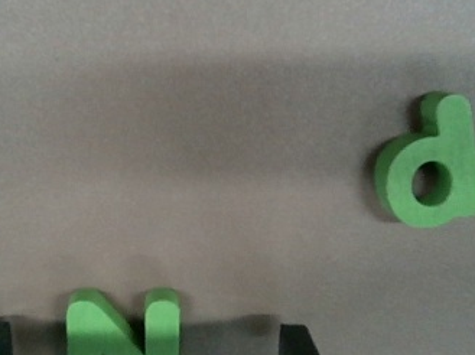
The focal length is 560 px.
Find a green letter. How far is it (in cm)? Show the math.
Location: (98, 334)
Opposite edges: (68, 347), (178, 347)
Size in the image = 178 − 68 = 110 px
Physical size ≈ 2.9 cm
Distance from the camera = focal length × physical size ÷ size in the image = 560 × 2.9 ÷ 110 = 14.8 cm
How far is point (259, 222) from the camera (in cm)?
14.8
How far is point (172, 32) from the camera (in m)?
0.136
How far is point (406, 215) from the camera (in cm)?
14.1
